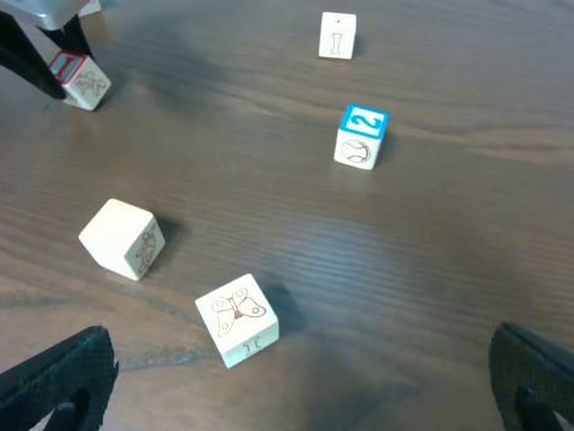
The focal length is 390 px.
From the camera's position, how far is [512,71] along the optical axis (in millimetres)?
349

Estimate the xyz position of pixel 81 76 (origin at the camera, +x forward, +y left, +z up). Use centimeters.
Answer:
(28.4, 14.9, 10.2)

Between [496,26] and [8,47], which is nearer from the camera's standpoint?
[8,47]

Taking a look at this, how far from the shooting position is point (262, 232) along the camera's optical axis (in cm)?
24.4

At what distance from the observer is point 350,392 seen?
190 millimetres

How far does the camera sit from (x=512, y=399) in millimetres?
82

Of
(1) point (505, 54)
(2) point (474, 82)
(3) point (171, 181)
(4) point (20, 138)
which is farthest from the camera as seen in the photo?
(1) point (505, 54)

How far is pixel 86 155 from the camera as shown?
28.1 centimetres

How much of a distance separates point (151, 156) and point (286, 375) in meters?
0.179

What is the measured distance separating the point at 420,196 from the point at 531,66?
0.686ft

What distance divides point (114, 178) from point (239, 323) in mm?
151

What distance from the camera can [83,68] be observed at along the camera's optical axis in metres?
0.282

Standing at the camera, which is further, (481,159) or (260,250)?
(481,159)

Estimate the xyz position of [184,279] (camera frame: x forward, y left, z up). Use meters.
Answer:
(0.225, 0.059, -0.037)

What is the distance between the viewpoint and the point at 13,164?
275 millimetres

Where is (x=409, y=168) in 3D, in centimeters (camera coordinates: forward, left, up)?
(27.7, -8.8, 3.4)

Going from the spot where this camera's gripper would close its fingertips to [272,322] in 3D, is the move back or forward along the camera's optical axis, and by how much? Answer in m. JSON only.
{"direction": "forward", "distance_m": 0.088}

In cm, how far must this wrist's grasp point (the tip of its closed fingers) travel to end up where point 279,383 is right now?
10.9

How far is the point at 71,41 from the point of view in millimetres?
283

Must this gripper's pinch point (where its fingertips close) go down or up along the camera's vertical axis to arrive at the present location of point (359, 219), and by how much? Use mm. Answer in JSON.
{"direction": "up", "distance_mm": 32}

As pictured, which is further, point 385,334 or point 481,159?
point 481,159

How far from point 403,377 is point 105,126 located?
270 millimetres

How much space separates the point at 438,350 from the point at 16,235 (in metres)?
0.257

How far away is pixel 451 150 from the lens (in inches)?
11.33

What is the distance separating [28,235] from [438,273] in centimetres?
25.1

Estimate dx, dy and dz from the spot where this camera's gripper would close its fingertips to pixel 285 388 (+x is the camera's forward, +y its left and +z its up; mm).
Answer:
(96, 3, -51)

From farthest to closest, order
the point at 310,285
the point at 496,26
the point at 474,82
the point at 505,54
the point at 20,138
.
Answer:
the point at 496,26
the point at 505,54
the point at 474,82
the point at 20,138
the point at 310,285
